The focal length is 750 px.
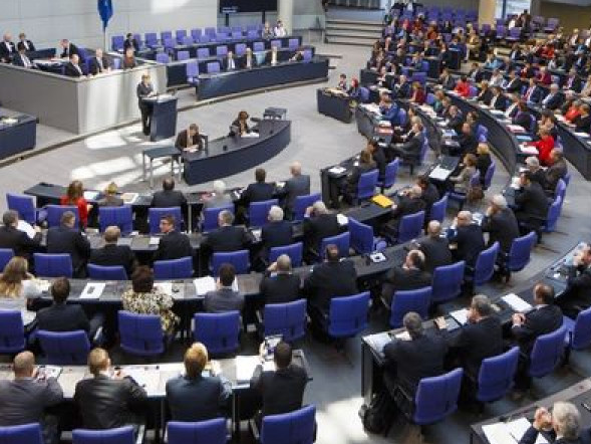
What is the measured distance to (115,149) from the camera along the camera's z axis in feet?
57.5

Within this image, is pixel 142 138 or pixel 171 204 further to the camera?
pixel 142 138

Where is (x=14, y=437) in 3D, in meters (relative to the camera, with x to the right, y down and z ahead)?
(-2.14, 1.66, 6.25)

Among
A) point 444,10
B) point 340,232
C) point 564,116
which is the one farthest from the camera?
point 444,10

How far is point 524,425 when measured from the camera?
235 inches

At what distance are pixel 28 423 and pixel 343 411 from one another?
2.92 m

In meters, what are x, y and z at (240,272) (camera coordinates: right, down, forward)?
(-0.69, 0.65, 9.94)

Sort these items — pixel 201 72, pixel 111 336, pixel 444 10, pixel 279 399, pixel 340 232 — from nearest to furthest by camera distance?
pixel 279 399
pixel 111 336
pixel 340 232
pixel 201 72
pixel 444 10

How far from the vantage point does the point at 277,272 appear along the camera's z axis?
28.2ft

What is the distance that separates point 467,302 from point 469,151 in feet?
18.5

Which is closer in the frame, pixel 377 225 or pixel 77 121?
pixel 377 225

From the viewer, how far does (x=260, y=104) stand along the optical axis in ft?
73.6

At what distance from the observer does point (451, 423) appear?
754cm

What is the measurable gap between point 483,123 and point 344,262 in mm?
10254

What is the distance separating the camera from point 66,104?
18.0 meters

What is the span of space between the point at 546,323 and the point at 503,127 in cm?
971

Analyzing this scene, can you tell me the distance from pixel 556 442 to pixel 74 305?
4933 millimetres

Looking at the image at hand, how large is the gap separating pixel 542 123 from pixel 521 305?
7.88 meters

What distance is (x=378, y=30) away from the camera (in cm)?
3435

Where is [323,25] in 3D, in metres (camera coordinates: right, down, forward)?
(1.28, -8.80, 33.88)

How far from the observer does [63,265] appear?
954 centimetres

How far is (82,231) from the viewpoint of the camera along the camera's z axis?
10.8 m
